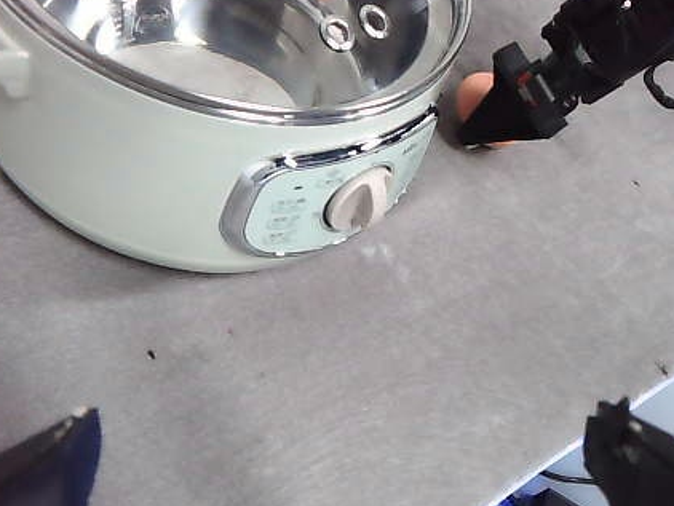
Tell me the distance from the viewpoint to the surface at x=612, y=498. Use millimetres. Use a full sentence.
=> Looking through the camera, the surface at x=612, y=498 is about 121 millimetres away.
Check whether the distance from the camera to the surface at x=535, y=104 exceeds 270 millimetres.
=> Yes
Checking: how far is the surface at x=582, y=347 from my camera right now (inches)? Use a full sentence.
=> The surface at x=582, y=347 has a depth from the camera of 17.9 inches.
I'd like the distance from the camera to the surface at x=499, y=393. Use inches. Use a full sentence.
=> The distance from the camera to the surface at x=499, y=393 is 16.4 inches.
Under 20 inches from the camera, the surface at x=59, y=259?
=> Yes
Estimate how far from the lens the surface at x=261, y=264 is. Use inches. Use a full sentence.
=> In this image, the depth of the surface at x=261, y=264 is roughly 15.0 inches.
